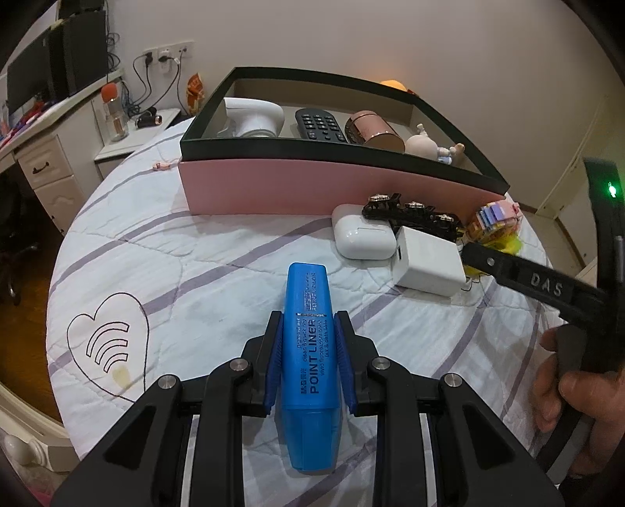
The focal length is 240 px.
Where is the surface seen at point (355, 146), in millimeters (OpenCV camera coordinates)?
(30, -67, 134)

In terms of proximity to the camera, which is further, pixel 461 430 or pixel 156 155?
pixel 156 155

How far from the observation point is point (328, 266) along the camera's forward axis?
14.9 cm

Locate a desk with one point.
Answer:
(51, 156)

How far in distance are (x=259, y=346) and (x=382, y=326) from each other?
7.5 centimetres

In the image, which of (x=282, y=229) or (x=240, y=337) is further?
(x=282, y=229)

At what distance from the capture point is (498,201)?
0.528ft

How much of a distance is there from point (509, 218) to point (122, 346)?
0.297 metres

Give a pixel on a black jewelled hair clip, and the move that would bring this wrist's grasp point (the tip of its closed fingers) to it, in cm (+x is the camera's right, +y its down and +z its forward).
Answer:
(410, 215), offset (7.3, -6.4, 2.6)

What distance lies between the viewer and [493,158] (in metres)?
1.309

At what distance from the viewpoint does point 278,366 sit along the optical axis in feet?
0.292

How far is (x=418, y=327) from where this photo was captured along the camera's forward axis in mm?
132

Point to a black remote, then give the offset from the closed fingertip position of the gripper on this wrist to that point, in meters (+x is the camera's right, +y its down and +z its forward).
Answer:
(320, 125), offset (0.015, -0.172, 0.094)

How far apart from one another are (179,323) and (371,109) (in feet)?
1.206

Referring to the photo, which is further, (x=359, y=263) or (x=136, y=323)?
(x=359, y=263)

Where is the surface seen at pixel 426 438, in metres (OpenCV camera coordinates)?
(0.062, 0.095, 0.087)

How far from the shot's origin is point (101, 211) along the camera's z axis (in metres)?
0.144

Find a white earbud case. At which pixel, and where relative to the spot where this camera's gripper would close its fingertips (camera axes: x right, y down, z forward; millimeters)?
(363,238), offset (36, -46, 18)

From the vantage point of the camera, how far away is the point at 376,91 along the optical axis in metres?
0.289

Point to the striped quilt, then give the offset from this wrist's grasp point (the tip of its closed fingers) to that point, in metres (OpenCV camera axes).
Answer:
[195,273], offset (-0.065, -0.025, 0.000)

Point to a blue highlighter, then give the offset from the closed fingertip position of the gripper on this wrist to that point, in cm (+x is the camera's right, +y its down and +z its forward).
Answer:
(309, 351), offset (0.1, 0.5, -3.6)

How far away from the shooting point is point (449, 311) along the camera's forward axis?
14.3 cm

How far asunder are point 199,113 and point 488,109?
67.33 inches
